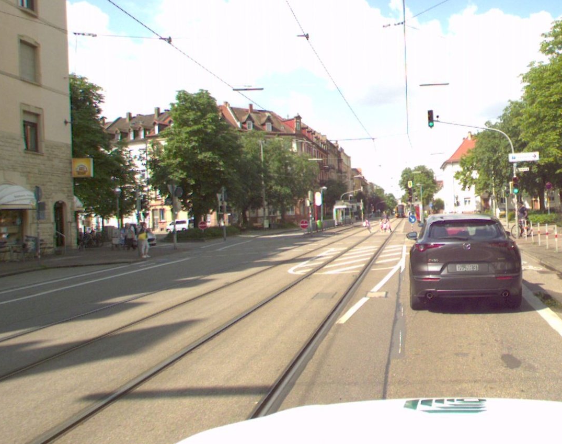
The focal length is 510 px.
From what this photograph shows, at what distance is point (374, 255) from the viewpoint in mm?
17672

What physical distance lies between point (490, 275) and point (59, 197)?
28.3 metres

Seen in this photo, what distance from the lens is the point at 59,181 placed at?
31664 mm

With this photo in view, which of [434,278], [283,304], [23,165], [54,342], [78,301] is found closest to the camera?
[434,278]

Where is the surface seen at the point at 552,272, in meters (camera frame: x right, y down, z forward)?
(6.65, 1.28, 11.26)

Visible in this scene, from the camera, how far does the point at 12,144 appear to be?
2861cm

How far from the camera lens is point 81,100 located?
48354 millimetres

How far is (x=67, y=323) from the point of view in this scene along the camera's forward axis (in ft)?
31.5

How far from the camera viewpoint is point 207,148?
49206 mm

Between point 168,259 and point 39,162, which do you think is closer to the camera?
point 168,259

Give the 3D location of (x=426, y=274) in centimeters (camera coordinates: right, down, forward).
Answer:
(216, 78, 725)

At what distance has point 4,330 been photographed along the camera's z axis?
9.59 m

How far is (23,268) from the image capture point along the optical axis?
2423 centimetres

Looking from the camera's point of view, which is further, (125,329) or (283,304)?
(283,304)

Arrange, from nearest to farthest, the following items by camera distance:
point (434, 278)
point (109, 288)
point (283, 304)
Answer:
point (434, 278)
point (283, 304)
point (109, 288)

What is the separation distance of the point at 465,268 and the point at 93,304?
7.76m

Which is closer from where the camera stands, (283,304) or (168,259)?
(283,304)

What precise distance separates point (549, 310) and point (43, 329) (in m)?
7.69

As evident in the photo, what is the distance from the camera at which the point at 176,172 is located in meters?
48.9

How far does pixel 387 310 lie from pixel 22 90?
26443 mm

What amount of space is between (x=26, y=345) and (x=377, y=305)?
184 inches

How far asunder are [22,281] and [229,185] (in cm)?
3022

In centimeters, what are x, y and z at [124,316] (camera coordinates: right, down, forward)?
(-235, 152, 961)
